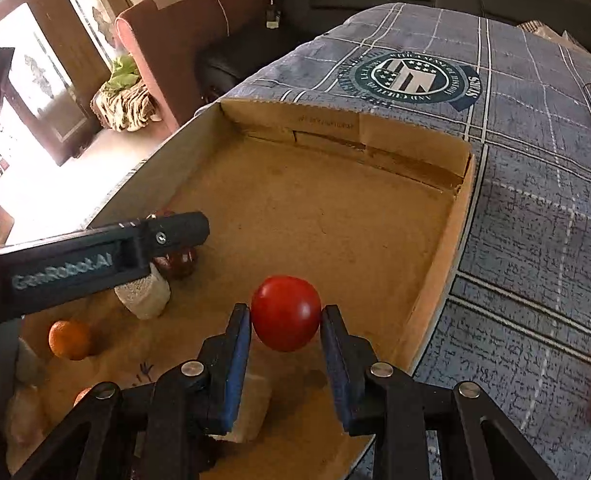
How far off is the spot at 72,396 from whoever took this picture? Answer in m. Number only.
0.136
Depth reading at the spot at 110,156? Answer in m. Number only.
1.925
how far the spot at 122,116 from the spot at 72,396
Answer in m. Number only.
2.100
What's the distance from my viewpoint to the spot at 84,277? Answer in m. Number only.
0.072
How much more remote from the camera is the spot at 122,116 than the spot at 229,94? Answer in m. Number only.
1.373
How far is the spot at 197,198 from me, looking through this camera? Answer in m. Number only.
0.212
